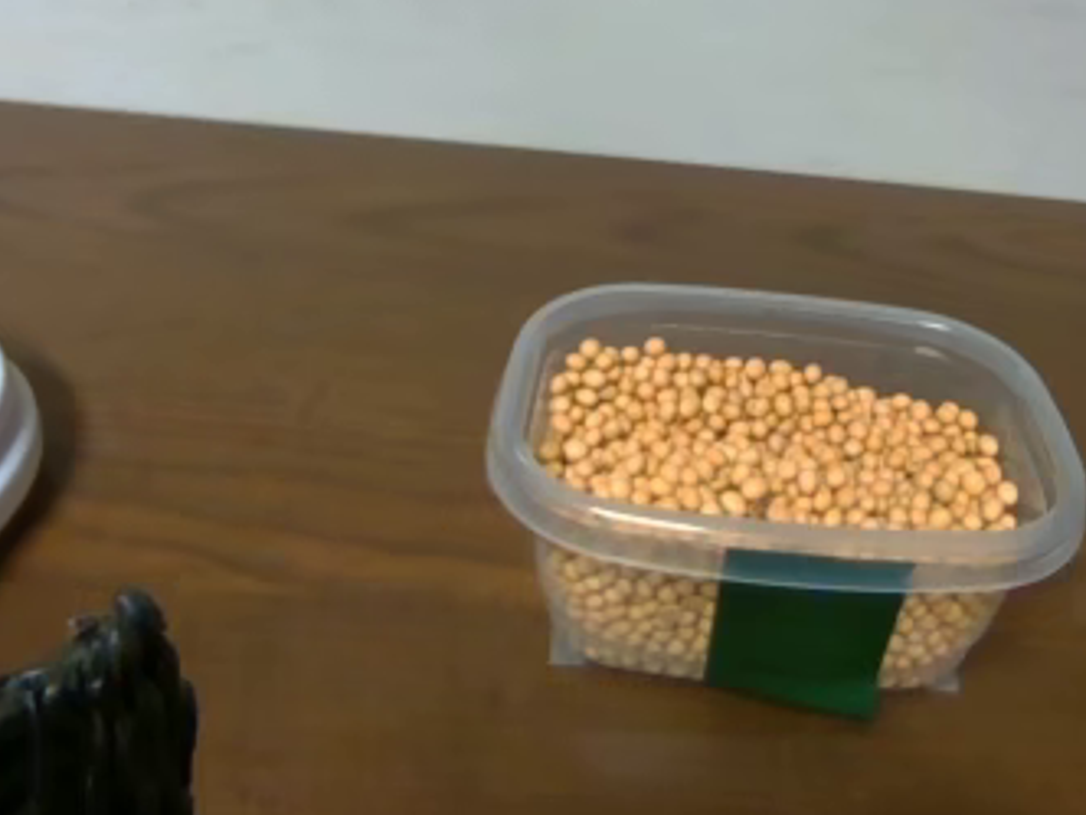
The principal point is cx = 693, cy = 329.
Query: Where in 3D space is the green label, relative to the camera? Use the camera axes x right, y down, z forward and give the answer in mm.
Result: (29, 79, 275)
